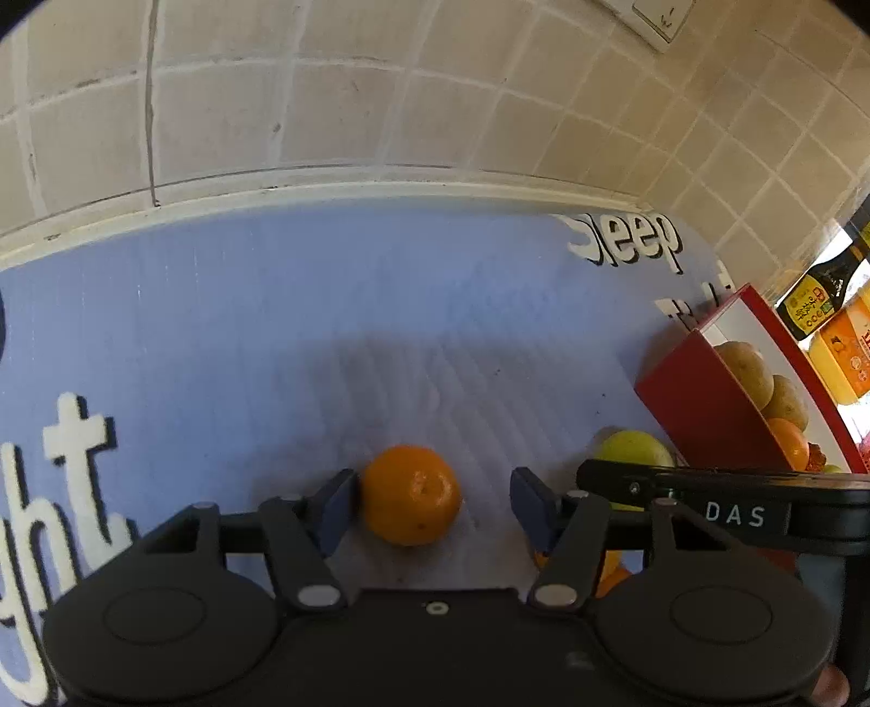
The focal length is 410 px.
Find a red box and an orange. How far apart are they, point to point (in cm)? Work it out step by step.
Red box: pixel (707, 403), depth ≈ 21.2 cm
Orange: pixel (411, 494), depth ≈ 14.0 cm
Offset across the image ≈ 18.1 cm
Depth offset = 21.2 - 14.0 = 7.2 cm
Distance = sqrt(offset across the image^2 + depth offset^2) = sqrt(18.1^2 + 7.2^2) = 19.5 cm
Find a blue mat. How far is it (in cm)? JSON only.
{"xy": [327, 305], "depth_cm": 20.0}
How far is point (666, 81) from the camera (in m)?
0.266
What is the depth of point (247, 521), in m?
0.089
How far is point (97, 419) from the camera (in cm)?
12.8
